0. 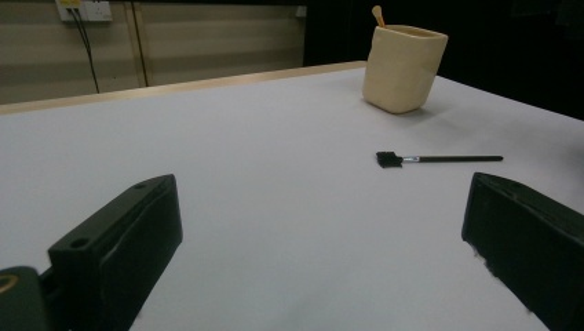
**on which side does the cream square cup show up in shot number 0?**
right

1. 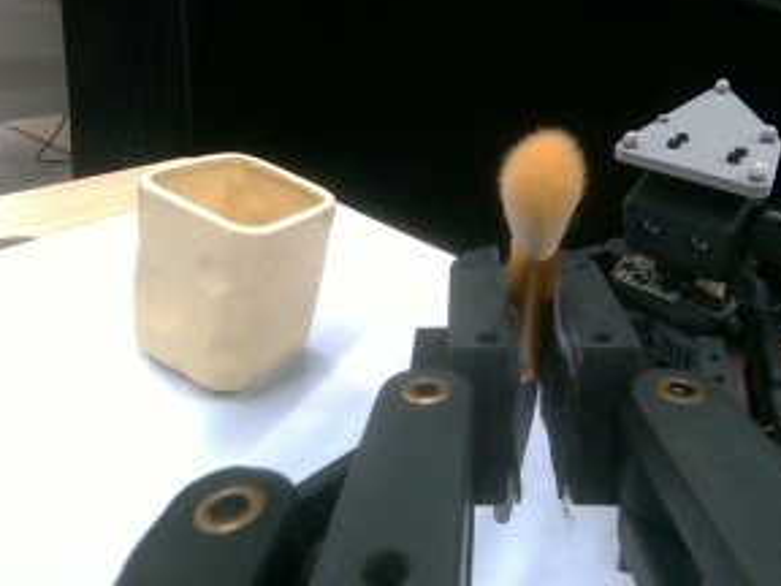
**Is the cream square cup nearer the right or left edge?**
left

